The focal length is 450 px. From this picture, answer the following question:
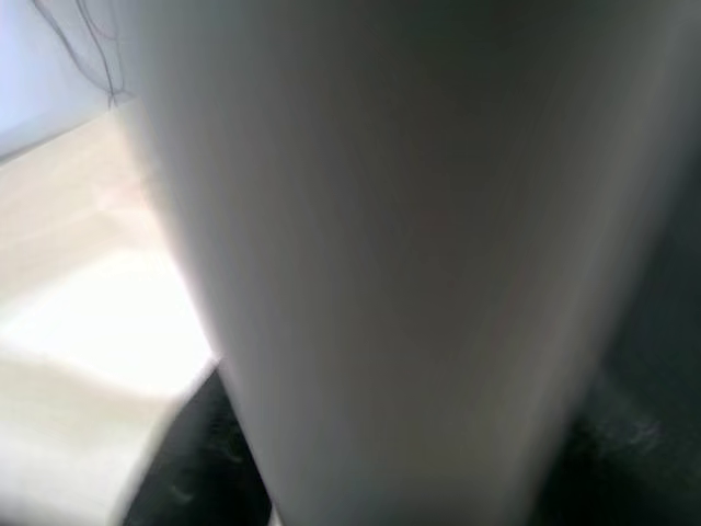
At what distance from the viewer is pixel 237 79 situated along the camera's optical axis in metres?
0.043

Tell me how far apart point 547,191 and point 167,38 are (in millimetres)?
53

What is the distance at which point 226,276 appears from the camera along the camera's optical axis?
0.059 m

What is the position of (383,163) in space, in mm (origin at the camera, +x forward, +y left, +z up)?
(45, -3, 9)

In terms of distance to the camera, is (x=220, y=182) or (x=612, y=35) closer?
(x=220, y=182)

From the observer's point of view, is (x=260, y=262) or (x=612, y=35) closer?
(x=260, y=262)

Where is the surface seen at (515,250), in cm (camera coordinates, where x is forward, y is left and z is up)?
(5.7, -2.1, 0.1)

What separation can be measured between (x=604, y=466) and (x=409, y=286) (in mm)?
39

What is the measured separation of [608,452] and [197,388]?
0.061m

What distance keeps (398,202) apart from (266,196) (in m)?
0.015

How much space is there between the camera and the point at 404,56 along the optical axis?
41 millimetres

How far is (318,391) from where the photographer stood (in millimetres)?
58

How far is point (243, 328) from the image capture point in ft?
0.197

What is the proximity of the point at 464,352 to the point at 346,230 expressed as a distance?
0.022 metres

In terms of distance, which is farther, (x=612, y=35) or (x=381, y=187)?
(x=612, y=35)

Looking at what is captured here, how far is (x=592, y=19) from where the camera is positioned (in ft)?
0.200

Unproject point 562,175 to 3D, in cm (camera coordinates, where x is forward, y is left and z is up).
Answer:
(7.3, -3.5, 1.3)

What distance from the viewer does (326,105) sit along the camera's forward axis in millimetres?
43

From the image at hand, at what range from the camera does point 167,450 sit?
6.3 centimetres

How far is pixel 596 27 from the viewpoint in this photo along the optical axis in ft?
0.210

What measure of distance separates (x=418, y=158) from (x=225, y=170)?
0.81 inches
